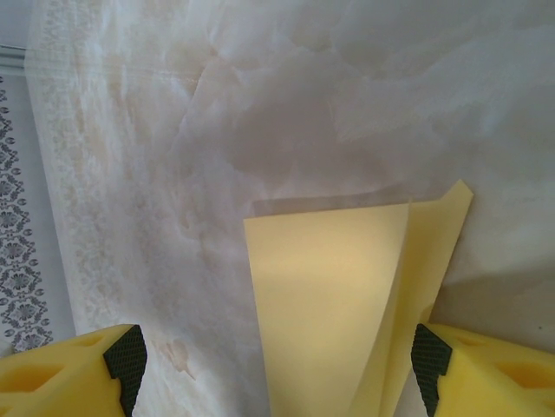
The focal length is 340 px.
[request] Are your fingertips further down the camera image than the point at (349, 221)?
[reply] Yes.
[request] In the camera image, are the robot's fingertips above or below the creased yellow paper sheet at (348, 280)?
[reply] In the camera image, the robot's fingertips are below the creased yellow paper sheet at (348, 280).
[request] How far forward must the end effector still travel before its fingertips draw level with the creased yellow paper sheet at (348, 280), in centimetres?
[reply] 2.5 cm more.
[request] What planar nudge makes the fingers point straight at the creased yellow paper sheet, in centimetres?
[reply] The offset is 2.3 cm right and 0.1 cm up.
